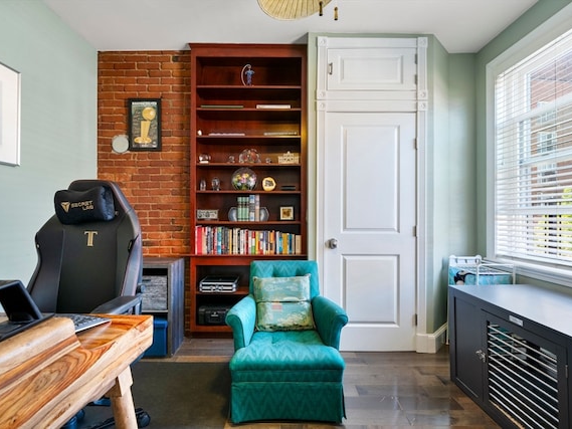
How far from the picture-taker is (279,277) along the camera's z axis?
237cm

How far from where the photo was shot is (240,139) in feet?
9.73

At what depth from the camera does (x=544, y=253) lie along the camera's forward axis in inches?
92.9

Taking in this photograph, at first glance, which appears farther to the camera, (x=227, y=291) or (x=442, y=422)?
(x=227, y=291)

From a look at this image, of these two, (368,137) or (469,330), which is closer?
(469,330)

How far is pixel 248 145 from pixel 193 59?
0.91 meters

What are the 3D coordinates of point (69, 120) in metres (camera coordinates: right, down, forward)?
(-1.82, -0.79, 2.67)

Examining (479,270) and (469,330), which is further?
(479,270)

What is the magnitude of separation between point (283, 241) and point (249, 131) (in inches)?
45.2

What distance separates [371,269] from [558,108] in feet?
5.69

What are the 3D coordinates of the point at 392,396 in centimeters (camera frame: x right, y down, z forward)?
(69, 118, 210)

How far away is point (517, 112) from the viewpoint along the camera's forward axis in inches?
102

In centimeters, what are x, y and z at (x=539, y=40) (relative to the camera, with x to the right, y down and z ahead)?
(181, -125, 235)

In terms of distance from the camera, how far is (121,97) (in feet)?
10.1

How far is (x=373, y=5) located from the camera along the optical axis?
242 cm

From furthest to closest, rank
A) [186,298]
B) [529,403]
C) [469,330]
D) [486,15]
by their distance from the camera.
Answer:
[186,298]
[486,15]
[469,330]
[529,403]

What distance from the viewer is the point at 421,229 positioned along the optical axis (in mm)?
2801

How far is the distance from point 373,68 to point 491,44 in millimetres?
1044

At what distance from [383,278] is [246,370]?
152 cm

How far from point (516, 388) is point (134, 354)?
190 centimetres

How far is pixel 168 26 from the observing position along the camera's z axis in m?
2.66

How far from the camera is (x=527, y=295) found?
2.03m

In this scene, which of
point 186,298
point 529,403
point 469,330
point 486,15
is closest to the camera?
point 529,403
